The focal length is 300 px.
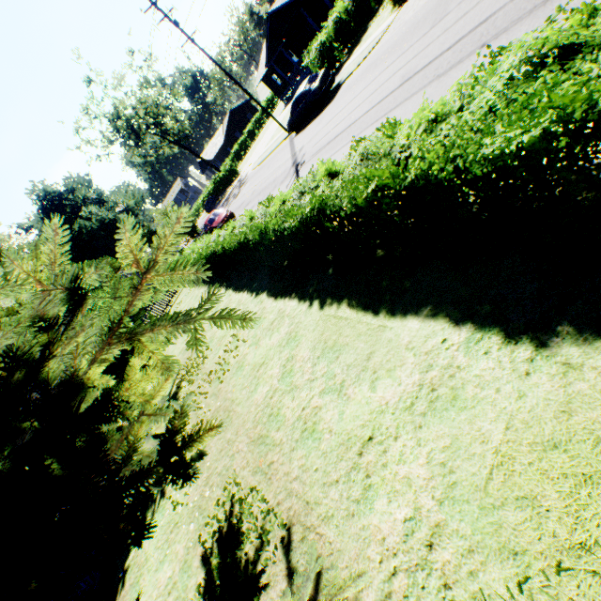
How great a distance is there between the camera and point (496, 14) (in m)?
7.28

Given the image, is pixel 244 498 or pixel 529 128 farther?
pixel 244 498

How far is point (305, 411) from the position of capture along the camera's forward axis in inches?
208

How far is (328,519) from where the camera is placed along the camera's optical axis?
3861 mm

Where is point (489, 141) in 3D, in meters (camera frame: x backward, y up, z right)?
(-2.69, 1.43, 1.69)

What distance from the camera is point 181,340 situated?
16562mm

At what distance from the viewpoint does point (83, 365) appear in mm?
2750

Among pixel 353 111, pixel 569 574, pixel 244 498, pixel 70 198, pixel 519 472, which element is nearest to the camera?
pixel 569 574

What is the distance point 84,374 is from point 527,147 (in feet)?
14.0

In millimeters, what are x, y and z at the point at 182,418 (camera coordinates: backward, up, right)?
(-2887, -1132, -1132)

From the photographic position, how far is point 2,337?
209 cm

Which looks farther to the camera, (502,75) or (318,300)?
(318,300)

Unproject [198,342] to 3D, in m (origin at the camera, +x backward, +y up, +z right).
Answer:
(-2.96, -0.41, -1.00)

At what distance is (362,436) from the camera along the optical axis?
4094 mm

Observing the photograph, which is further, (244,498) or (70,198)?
(70,198)

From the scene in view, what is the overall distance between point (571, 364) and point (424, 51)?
37.4 ft

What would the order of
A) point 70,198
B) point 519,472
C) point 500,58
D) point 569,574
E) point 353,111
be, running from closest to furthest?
1. point 569,574
2. point 519,472
3. point 500,58
4. point 353,111
5. point 70,198

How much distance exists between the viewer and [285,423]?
219 inches

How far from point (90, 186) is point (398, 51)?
256ft

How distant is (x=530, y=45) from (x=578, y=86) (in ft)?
2.95

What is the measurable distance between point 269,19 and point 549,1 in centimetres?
3246

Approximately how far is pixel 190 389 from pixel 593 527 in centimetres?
1072

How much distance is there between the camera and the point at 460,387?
3.40 m
